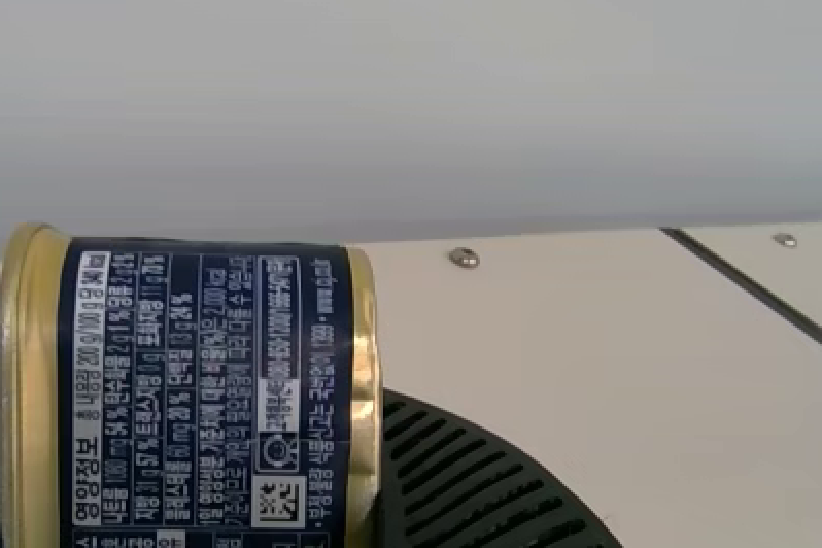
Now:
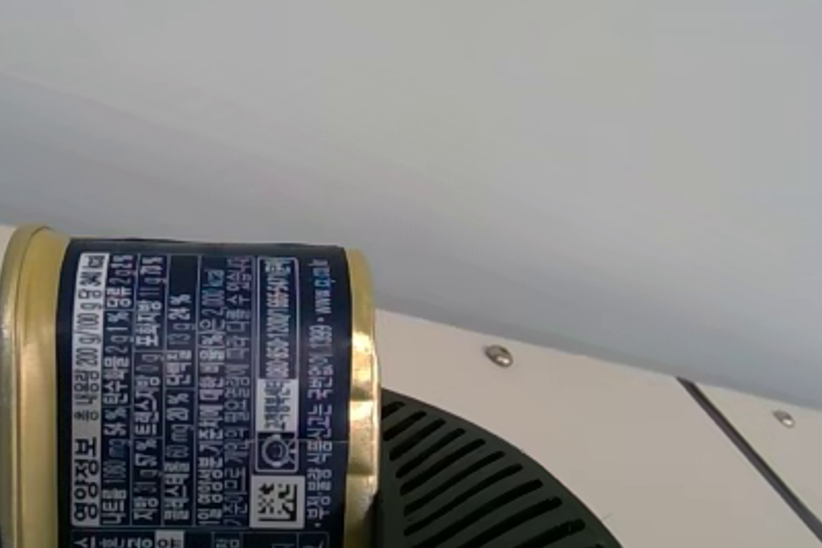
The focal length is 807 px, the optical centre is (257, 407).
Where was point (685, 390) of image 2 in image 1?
[671, 238]
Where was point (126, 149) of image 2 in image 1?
[26, 153]
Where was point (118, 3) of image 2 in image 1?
out of view
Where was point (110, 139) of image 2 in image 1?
[5, 148]
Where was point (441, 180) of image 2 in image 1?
[360, 93]
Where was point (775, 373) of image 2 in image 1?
[770, 195]
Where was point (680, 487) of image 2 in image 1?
[681, 343]
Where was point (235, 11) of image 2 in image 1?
out of view
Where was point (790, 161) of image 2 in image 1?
out of view
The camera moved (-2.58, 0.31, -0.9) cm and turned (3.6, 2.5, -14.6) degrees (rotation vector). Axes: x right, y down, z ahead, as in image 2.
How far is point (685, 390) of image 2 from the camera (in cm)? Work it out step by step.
In image 1: (671, 238)
Lens distortion: small
Without the rotation = (671, 238) rotated by (-3.6, -2.5, 14.6) degrees = (647, 395)
Disparity in x = 647 − 685 = -38 px
Pixels from centre = 647 − 257 = 390 px
Depth = (focal length × move right − pixels from centre × move ahead) / disparity = (807 × (-2.58) − 390 × (-0.9)) / (-38) = (-2082.06 − (-351)) / (-38) = -1731.06 / (-38) = 45.6 cm
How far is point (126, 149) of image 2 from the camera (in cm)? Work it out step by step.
In image 1: (26, 153)
Lens distortion: small
Without the rotation = (26, 153) rotated by (-3.6, -2.5, 14.6) degrees = (58, 151)
Disparity in x = 58 − 126 = -68 px
Pixels from centre = 58 − 257 = -199 px
Depth = (focal length × move right − pixels from centre × move ahead) / disparity = (807 × (-2.58) − (-199) × (-0.9)) / (-68) = (-2082.06 − 179.1) / (-68) = -2261.16 / (-68) = 33.3 cm
